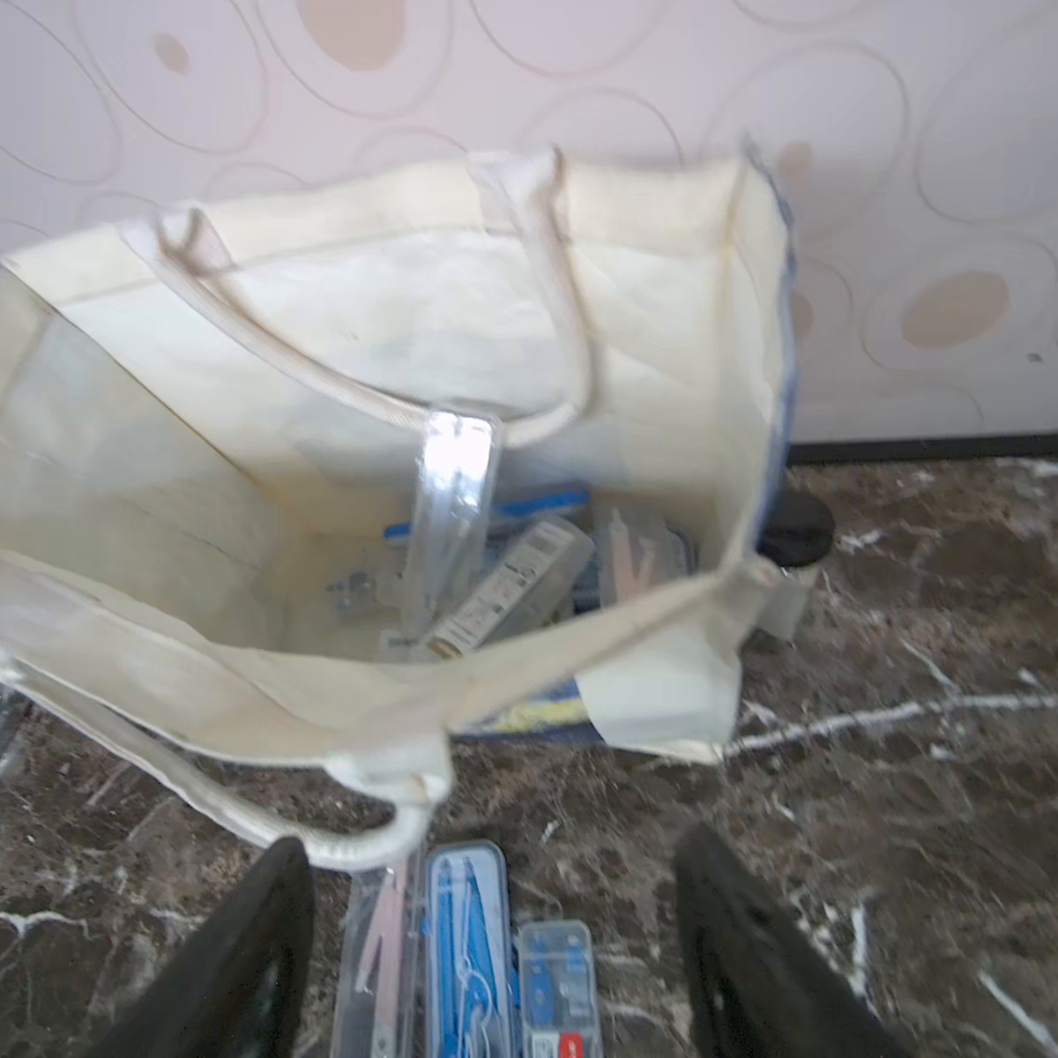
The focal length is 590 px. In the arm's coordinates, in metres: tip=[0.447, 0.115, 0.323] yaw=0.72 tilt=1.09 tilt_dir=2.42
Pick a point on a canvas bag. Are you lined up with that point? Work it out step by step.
Canvas bag: at (150, 460)
Where the gripper would land if lowered straight down: (623, 943)
Error right in the image: about -0.240 m
Error up in the image: about 0.220 m
Image right, in the arm's axes = (cos(yaw), sin(yaw)) = (cos(0.72), sin(0.72)) = (0.752, 0.659)
Image up, in the arm's axes = (-sin(yaw), cos(yaw)) = (-0.659, 0.752)
Move = error right * image right + error up * image up = -0.240 * (0.752, 0.659) + 0.220 * (-0.659, 0.752) = (-0.325, 0.007) m
Goal = tip + move = (0.447, 0.115) + (-0.325, 0.007) = (0.122, 0.122) m
Length of the move = sqrt((-0.325)^2 + 0.007^2) = 0.325 m
Lined up (within 0.02 m)? 0.325 >= 0.02, so no
